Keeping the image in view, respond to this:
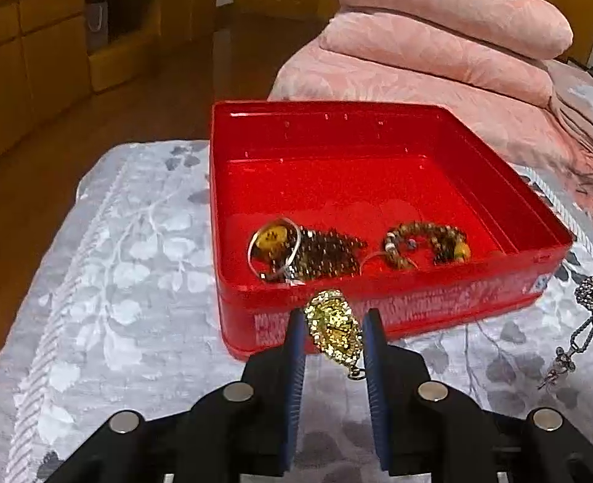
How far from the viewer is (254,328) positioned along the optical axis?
19.5 cm

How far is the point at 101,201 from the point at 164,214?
69 millimetres

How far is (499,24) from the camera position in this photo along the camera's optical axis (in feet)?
2.28

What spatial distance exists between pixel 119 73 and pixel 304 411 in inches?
76.28

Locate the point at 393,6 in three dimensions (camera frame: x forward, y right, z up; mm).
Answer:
(762, 223, 563)

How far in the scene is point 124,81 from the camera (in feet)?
5.54

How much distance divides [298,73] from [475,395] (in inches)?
28.46

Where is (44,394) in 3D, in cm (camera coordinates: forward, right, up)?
(18.0, -15.6, -9.4)

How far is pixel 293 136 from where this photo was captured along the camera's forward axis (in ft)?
1.22

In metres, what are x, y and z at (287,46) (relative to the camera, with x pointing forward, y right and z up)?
(2.446, -0.090, 1.378)

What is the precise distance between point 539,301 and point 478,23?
755 millimetres

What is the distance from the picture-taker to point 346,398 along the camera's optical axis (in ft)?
0.68

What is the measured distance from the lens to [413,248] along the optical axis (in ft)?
0.98

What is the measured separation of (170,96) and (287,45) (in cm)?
123.5

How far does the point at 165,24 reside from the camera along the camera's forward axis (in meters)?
1.89

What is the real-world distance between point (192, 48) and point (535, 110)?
2182 millimetres

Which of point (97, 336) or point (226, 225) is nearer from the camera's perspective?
point (97, 336)

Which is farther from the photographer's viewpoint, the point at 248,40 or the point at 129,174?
the point at 248,40

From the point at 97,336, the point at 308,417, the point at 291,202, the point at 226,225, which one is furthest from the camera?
the point at 291,202

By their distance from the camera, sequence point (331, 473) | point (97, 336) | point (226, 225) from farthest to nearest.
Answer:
point (226, 225) → point (97, 336) → point (331, 473)

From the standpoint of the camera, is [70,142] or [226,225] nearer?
[226,225]

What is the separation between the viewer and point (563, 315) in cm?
25.3

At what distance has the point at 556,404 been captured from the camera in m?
0.20
